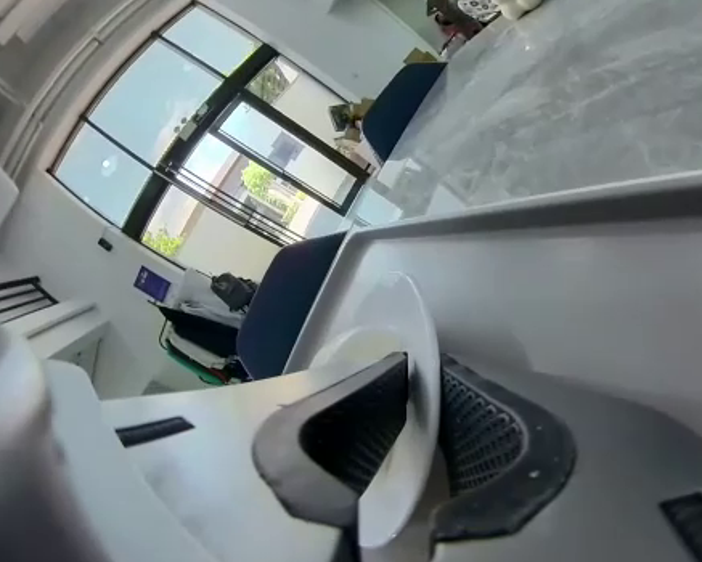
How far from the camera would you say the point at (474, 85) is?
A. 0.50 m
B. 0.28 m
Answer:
B
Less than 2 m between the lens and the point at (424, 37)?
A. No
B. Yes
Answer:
A
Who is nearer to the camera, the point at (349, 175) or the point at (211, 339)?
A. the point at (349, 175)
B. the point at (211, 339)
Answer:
B
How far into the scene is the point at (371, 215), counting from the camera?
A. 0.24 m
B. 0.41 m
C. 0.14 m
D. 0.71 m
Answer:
B
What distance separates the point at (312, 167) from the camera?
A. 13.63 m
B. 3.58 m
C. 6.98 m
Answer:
B
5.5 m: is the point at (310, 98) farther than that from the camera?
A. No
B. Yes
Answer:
A
